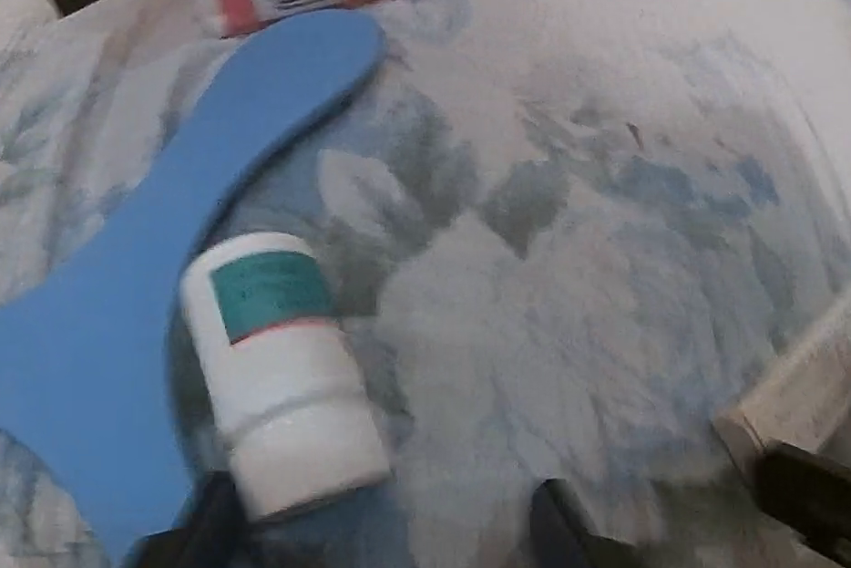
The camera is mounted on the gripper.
Is the white pill bottle narrow enough to fit in the gripper, which opens to 7 centimeters? True or false?
Answer:
true
Horizontally speaking, does the white pill bottle need to move left or right to be in the middle of the image?
Answer:
right
